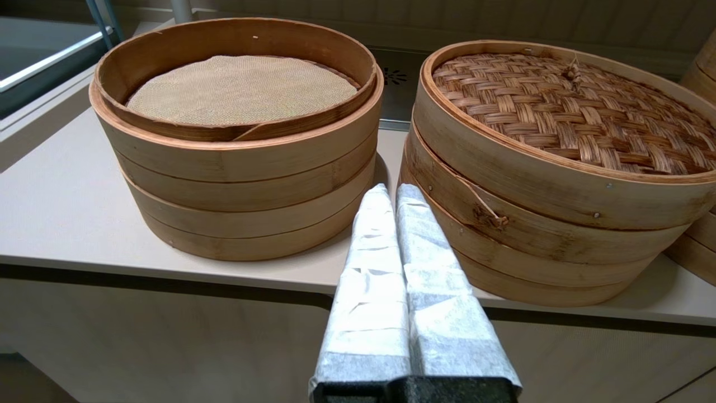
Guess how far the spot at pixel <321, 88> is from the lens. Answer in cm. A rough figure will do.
38 centimeters
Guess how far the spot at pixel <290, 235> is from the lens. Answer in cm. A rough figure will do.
33 centimeters
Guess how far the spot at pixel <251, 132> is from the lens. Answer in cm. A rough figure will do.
26 centimeters
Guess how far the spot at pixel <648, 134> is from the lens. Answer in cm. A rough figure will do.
27 centimeters
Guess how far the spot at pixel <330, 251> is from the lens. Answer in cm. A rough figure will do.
35 centimeters
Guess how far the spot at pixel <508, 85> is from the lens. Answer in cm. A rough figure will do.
32 centimeters
